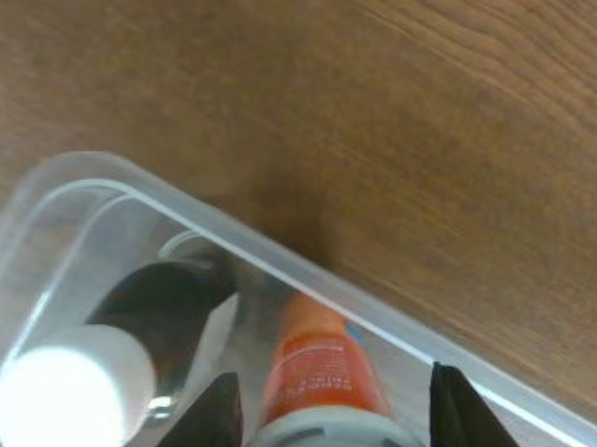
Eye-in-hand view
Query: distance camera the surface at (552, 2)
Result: 0.223 m.
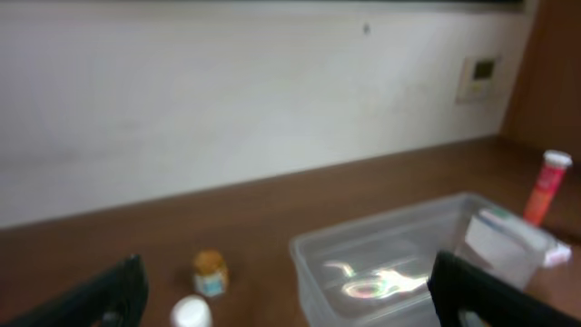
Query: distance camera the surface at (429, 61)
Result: 0.772 m.
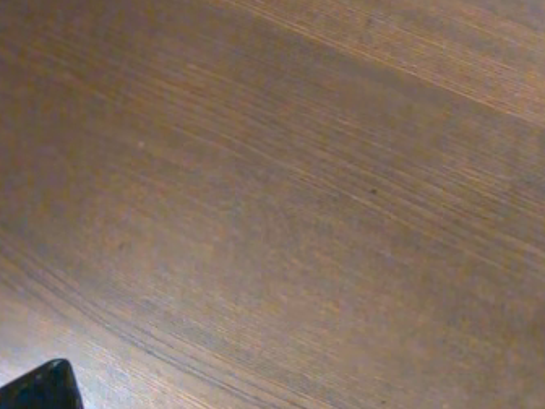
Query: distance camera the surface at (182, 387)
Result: 0.404 m.
